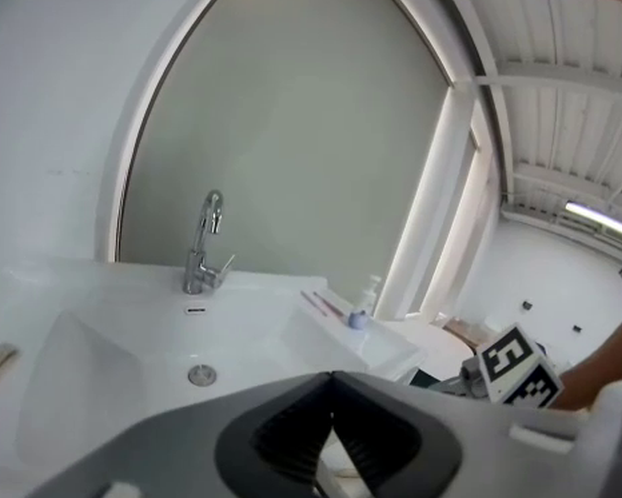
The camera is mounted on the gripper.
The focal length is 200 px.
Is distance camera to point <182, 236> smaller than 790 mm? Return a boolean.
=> true
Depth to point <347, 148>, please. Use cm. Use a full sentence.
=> Along the camera's viewing axis, point <347, 148> is 90.3 cm out.
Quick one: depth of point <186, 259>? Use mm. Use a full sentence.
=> Point <186, 259> sits 628 mm from the camera.
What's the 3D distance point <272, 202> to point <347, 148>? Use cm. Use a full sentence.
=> The distance from point <272, 202> to point <347, 148> is 44.8 cm.
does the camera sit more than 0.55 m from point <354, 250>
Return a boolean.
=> true
